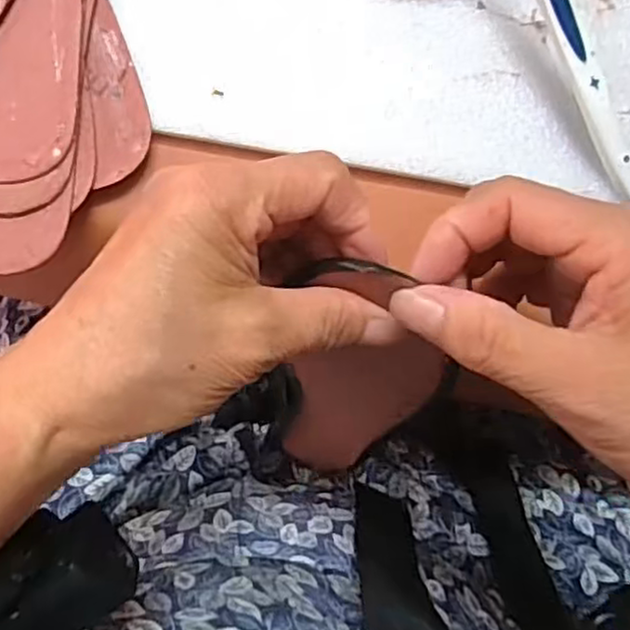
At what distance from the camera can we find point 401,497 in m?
0.423

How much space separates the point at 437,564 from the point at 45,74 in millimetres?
294

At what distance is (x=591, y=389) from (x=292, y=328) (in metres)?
0.080

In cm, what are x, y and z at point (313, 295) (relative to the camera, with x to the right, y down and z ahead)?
(-0.1, -0.6, 20.8)

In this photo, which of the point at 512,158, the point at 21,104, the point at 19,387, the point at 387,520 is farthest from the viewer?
the point at 387,520

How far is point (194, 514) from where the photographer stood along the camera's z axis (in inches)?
13.68

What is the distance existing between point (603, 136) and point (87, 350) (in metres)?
0.224

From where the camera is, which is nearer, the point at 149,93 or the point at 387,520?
the point at 149,93

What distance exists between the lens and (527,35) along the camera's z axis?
0.980ft

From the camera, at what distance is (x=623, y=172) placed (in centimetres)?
29.5

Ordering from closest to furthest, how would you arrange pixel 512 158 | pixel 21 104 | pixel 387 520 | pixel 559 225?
1. pixel 559 225
2. pixel 21 104
3. pixel 512 158
4. pixel 387 520

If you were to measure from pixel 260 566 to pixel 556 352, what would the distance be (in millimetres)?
179

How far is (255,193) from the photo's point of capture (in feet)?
0.613

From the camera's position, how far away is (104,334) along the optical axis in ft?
0.592

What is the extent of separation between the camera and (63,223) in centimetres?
25.4

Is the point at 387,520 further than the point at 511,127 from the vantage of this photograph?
Yes

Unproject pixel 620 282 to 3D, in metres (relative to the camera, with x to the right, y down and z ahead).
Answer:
(0.081, -0.010, 0.197)

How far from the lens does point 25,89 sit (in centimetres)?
24.6

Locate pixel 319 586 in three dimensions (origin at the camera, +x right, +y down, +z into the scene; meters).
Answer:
(0.000, 0.114, 0.312)

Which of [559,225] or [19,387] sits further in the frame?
[559,225]

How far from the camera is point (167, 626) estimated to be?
0.930ft

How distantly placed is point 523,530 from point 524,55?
10.57 inches

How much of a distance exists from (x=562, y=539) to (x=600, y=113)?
0.834 ft
